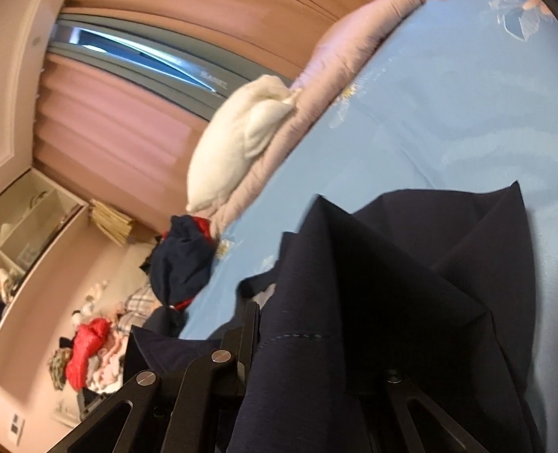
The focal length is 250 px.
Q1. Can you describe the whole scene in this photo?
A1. The photo shows a tilted view of a bedroom, with a bed covered in light blue fabric and a pillow near a pink padded edge. Dark cloth lies in front of the camera around the black gripper fingers. A window, shelves and a pile of colourful fabric items are in the background.

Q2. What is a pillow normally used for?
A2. Resting the head while sleeping

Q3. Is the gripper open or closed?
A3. The gripper is open, with its fingers apart.

Q4. Tell me which of the spot at pixel <153, 232> and the sheet located at <446, 112> sits nearer to the lens.
A4. sheet located at <446, 112>

Q5. What's the camera's distance to the spot at pixel <422, 154>? Answer in inches. Roughly is fine. Leave out the unit.
A5. 7

